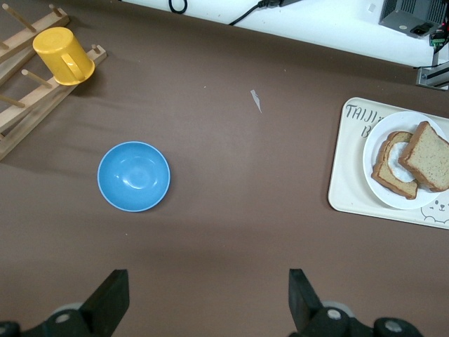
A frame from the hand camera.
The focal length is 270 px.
Q: What lateral offset do the fingertips have to make up to be aligned with the plate seen at (133, 175)?
A: Roughly 0.182 m left for the plate seen at (133, 175).
Q: Approach-axis distance from fingertips to the plate seen at (133, 175), please.
A: 0.395 m or so.
